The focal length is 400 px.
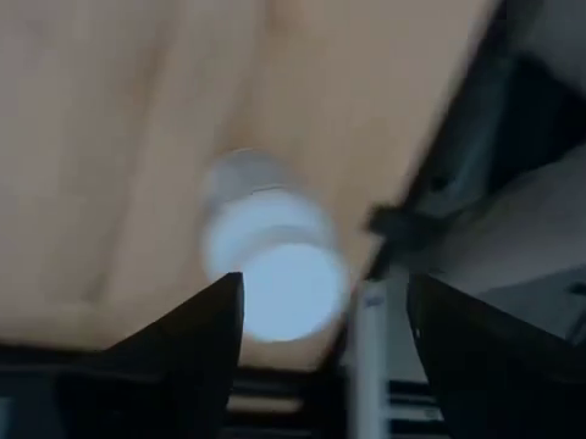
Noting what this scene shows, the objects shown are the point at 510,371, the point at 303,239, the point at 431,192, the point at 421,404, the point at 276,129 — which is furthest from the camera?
the point at 421,404

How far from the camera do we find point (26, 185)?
252 mm

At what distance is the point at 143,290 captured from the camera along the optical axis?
30.6 centimetres

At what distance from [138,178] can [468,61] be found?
263 mm

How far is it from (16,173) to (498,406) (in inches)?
11.13

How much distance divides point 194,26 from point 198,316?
0.722 feet

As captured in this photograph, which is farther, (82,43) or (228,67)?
(228,67)

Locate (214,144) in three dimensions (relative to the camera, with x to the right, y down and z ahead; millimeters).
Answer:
(-55, -52, 276)

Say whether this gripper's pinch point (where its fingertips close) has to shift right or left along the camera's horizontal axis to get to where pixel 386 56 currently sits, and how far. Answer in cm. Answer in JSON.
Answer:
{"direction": "right", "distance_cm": 5.7}

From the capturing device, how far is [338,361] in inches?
15.20

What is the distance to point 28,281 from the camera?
0.909 feet

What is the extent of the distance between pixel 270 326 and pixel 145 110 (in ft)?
0.532

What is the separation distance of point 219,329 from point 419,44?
0.924 feet

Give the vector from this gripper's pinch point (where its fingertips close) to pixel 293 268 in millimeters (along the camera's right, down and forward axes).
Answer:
(-10, 2, 71)

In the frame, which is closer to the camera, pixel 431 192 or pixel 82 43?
pixel 82 43

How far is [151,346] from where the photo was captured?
0.209 feet

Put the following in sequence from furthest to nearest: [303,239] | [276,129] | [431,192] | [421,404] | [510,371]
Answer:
[421,404]
[431,192]
[276,129]
[303,239]
[510,371]

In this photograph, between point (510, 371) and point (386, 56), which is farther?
point (386, 56)

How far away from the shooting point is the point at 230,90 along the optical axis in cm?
26.4

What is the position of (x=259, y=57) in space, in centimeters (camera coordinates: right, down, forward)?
(-2.2, -10.7, 26.1)

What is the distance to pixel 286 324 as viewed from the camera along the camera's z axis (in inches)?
7.38

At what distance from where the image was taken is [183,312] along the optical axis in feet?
0.253

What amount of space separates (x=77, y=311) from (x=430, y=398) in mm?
392

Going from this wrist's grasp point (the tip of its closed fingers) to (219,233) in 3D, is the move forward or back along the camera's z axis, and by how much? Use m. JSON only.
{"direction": "forward", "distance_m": 0.091}

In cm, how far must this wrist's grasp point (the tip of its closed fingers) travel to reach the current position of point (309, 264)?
7.2

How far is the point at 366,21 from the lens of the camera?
27.2 cm

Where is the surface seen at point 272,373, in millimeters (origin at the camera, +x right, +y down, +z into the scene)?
(-20, 149, 379)
